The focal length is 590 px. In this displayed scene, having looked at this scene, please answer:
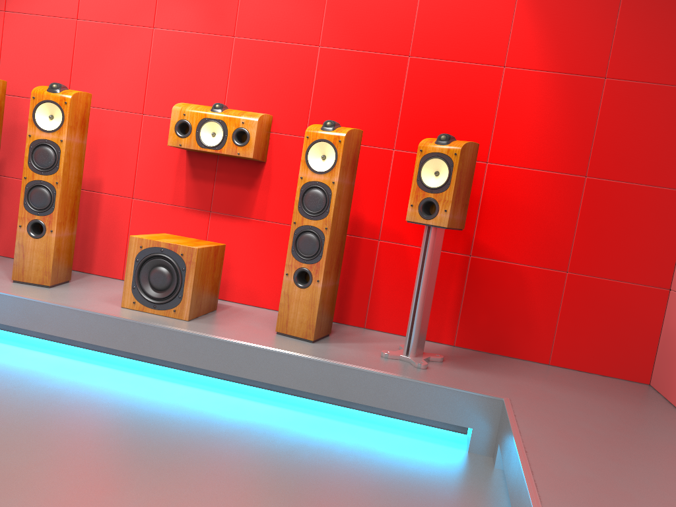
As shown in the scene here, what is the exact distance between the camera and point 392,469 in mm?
2151

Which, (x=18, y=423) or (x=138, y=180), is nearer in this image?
(x=18, y=423)

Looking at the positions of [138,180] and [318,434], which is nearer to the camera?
[318,434]

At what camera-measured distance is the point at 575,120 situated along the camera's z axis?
2.99 meters

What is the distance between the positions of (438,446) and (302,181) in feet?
4.35

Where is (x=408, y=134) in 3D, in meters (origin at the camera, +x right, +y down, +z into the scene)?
(0.38, -0.64, 3.16)

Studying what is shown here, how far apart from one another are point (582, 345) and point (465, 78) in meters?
1.53

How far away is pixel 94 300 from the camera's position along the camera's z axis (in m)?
2.94

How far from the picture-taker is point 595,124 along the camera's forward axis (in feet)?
9.75

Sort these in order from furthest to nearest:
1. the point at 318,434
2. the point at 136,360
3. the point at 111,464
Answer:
the point at 136,360
the point at 318,434
the point at 111,464

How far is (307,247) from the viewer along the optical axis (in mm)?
2756

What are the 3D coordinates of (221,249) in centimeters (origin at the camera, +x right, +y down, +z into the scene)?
(-61, -2, 307)

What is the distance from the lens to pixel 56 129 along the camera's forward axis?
9.72ft

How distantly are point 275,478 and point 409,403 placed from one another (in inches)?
28.7

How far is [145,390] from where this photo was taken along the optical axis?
2.53 m

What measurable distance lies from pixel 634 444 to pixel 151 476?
1.66 metres

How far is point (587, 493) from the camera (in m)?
1.63

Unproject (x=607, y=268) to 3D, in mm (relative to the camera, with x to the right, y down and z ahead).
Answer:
(1382, 76, 3008)

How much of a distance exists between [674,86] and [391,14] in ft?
4.82

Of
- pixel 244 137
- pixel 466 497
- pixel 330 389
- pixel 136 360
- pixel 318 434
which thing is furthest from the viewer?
pixel 244 137

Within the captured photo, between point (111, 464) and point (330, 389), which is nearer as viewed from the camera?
point (111, 464)

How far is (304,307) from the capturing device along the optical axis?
278 cm

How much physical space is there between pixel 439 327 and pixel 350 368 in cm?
87
